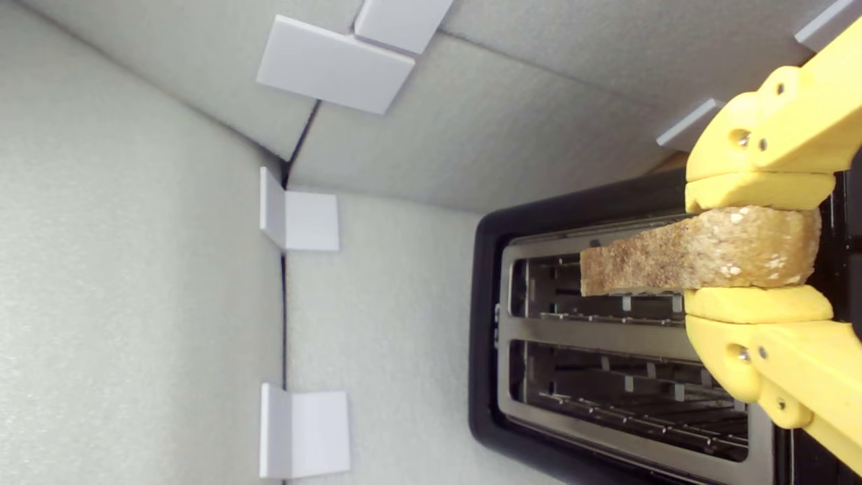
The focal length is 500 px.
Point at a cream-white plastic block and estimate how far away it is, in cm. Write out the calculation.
Location: (324, 66)
Edges: (265, 47), (400, 86)
Apparent size = sqrt((400 - 265)^2 + (86 - 47)^2) = 141 px
Real size: about 12.9 cm
Depth = focal length * real size / apparent size = 500 * 12.9 / 141 = 45.7 cm
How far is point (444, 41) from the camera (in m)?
0.459
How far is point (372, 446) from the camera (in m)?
0.492
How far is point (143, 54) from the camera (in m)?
0.433
